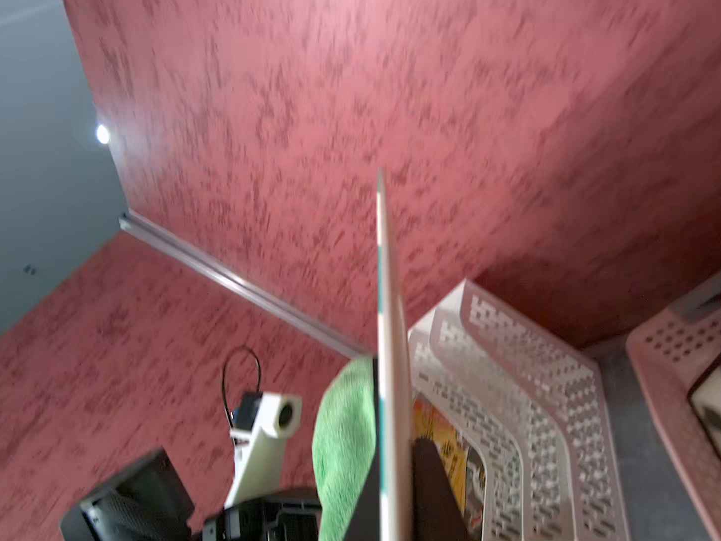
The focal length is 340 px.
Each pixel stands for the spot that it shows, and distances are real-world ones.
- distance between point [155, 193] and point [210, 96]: 36.3 centimetres
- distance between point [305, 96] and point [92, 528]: 44.8 centimetres
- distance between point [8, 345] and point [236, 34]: 74.0 centimetres
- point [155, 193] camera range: 79.4 centimetres
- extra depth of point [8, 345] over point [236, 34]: 32.0 centimetres
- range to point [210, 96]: 52.0 centimetres
